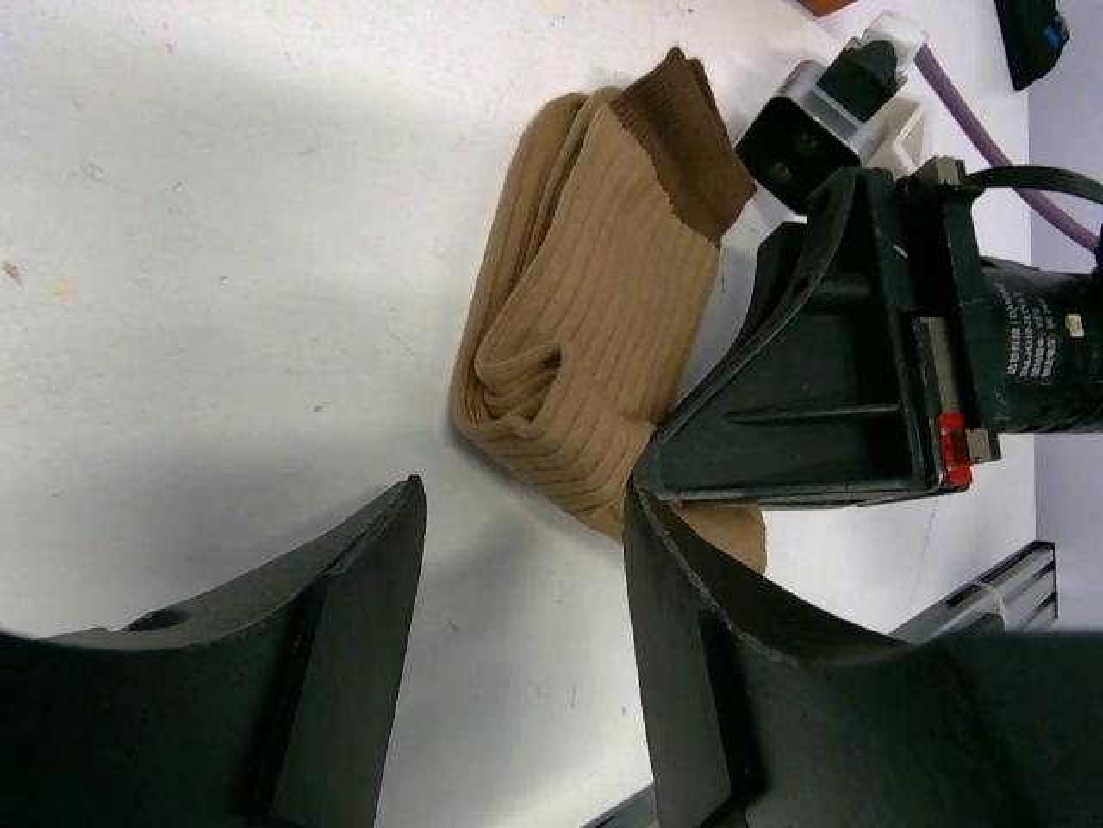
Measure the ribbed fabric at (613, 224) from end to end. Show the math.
True size ≈ 12.9 cm
Edges: (520, 477), (678, 52)
Apparent size = √((678 − 520)² + (477 − 52)²) = 453 px
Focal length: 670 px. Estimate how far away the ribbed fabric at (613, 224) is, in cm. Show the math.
Distance = focal length × true size / apparent size = 670 × 12.9 / 453 = 19.1 cm
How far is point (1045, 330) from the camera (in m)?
0.199
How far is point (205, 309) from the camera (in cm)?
14.2
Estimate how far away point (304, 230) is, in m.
0.156
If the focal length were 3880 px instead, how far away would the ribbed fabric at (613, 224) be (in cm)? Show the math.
Distance = focal length × true size / apparent size = 3880 × 12.9 / 453 = 110.5 cm
